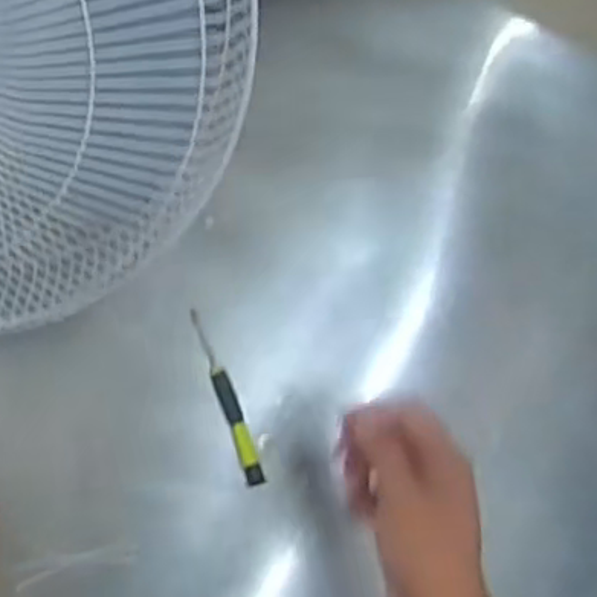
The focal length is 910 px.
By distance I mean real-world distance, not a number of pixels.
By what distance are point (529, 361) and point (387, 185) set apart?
17.8 centimetres

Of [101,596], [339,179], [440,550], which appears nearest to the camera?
[440,550]

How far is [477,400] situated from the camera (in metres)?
0.73

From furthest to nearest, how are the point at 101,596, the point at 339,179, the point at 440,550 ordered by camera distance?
the point at 339,179 → the point at 101,596 → the point at 440,550

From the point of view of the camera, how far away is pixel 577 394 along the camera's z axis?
0.75m

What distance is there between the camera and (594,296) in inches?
29.78

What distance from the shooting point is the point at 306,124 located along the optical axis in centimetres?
76.3

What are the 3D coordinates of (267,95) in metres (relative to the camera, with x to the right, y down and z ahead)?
(-0.028, -0.170, 0.789)

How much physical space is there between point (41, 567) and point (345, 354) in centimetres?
28.8

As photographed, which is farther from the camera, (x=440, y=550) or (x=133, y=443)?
(x=133, y=443)

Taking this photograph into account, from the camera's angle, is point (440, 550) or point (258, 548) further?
point (258, 548)

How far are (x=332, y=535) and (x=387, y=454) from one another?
0.606ft

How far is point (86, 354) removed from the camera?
691mm

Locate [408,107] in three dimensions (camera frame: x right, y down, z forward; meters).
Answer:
(0.096, -0.170, 0.859)

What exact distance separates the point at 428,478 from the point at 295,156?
320 millimetres

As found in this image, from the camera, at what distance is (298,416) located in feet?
2.31

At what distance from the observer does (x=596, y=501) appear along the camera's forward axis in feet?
2.44

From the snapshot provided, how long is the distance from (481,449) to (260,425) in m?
0.17

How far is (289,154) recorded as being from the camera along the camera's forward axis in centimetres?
75.1

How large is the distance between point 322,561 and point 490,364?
7.98 inches

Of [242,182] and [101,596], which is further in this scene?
[242,182]

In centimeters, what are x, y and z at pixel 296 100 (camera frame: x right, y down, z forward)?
(-0.4, -16.1, 76.8)

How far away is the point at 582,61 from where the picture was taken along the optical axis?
761 millimetres
